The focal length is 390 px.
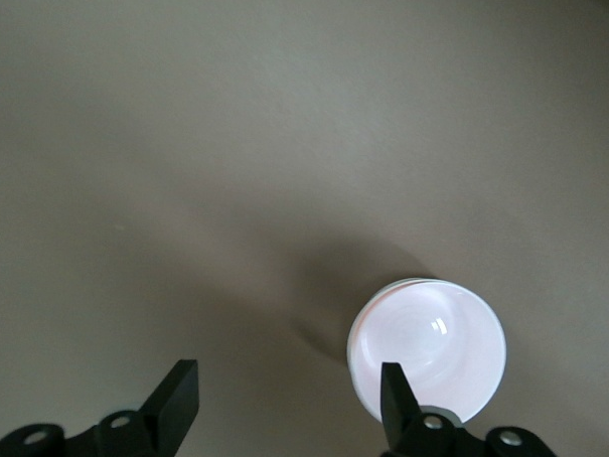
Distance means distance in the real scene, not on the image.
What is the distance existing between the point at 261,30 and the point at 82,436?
0.308 m

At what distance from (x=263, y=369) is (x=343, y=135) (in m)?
0.231

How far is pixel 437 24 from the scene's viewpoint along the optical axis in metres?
0.309

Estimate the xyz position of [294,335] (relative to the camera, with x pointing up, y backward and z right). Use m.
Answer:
(-0.100, -0.366, -0.009)

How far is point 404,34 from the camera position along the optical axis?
0.313 m

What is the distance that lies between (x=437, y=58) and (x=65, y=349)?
17.26 inches

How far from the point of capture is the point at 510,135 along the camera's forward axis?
31.6 cm

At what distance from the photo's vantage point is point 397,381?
0.135 m

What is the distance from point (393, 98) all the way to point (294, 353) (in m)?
0.246

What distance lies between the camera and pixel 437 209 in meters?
0.333

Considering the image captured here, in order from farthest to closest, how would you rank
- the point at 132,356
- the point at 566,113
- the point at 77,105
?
the point at 132,356 > the point at 77,105 > the point at 566,113

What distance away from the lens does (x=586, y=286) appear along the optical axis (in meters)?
0.330

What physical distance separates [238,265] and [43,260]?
189 millimetres

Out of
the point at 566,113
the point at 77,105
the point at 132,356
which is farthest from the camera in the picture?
the point at 132,356

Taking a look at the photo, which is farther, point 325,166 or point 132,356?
point 132,356

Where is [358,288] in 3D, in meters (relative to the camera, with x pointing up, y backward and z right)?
(-0.054, -0.352, 0.049)

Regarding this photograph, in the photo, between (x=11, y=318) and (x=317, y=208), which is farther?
(x=11, y=318)

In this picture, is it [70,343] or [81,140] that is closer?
[81,140]

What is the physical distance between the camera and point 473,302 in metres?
0.321

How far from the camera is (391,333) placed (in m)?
0.350

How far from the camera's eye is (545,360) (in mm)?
346

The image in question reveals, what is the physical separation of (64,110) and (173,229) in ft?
0.465

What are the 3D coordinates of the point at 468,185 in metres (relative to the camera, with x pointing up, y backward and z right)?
(0.036, -0.326, 0.139)
